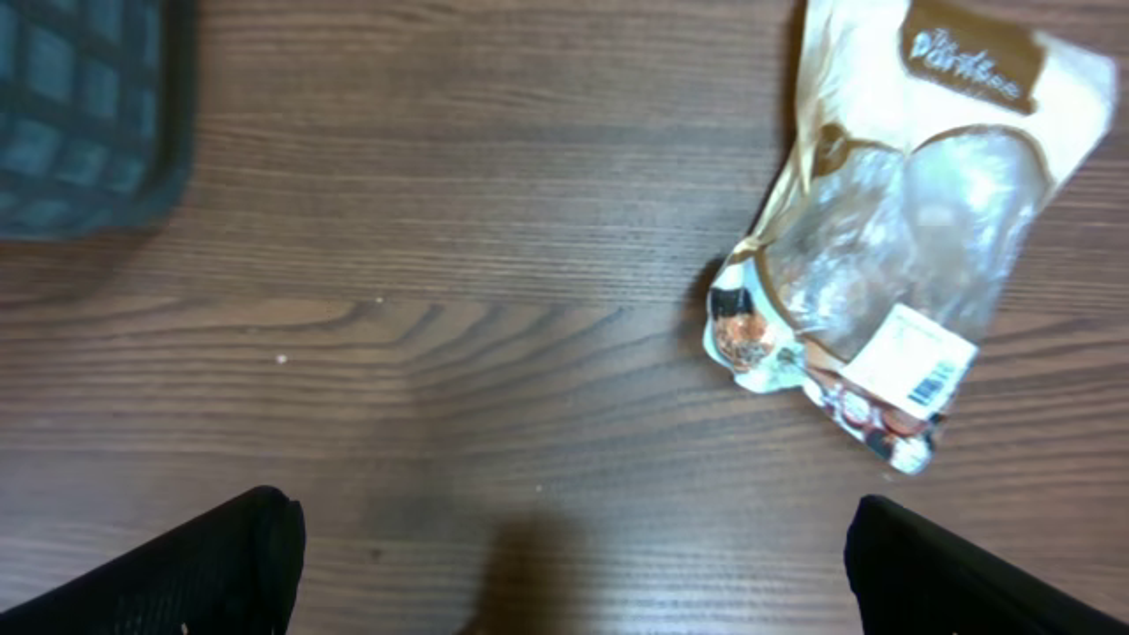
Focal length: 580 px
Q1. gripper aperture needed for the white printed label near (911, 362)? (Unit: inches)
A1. It measures about 1.7 in.

